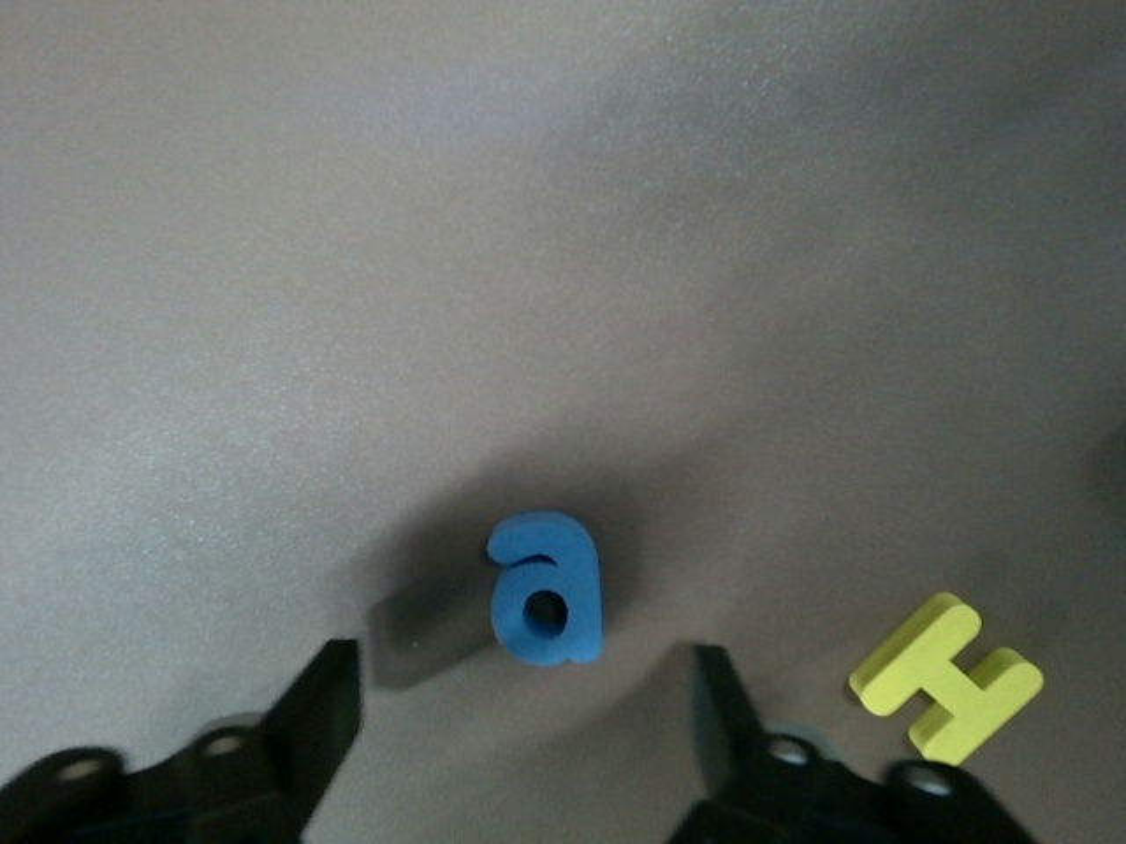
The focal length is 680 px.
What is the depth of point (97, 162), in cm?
13.7
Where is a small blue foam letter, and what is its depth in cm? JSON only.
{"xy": [549, 589], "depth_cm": 15.2}
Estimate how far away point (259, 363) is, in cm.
14.4
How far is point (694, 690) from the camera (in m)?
0.152
